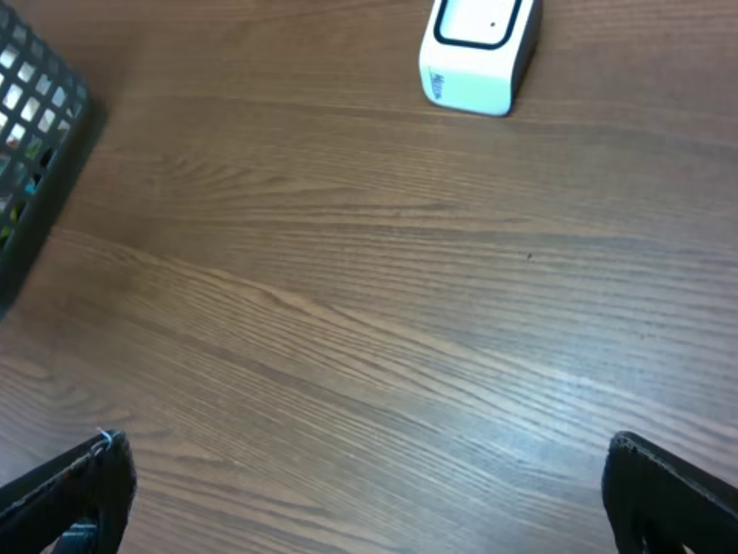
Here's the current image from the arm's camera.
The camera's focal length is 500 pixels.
(1) Compare the depth of the surface at <89, 456> and the surface at <165, 71>. Which is farther?
Solution: The surface at <165, 71>.
(2) Work out how far the surface at <545, 233> is from the surface at <165, 71>. Round it.
Solution: About 0.55 meters.
(3) Okay, the surface at <129, 30> versus the surface at <17, 22>: which one's closer to the camera?
Solution: The surface at <17, 22>.
(4) Measure the surface at <468, 483> to the surface at <89, 456>, straight line. Round it.
Solution: About 0.35 meters.
(5) Give the depth of the surface at <618, 357> relative to the camera. Round it.
Solution: About 0.38 meters.
(6) How far away from the viewer does the surface at <468, 483> sit? Round it.
Solution: About 0.38 meters.
(7) How much distance separates the camera from the surface at <545, 233>? Round it.
Solution: About 0.43 meters.
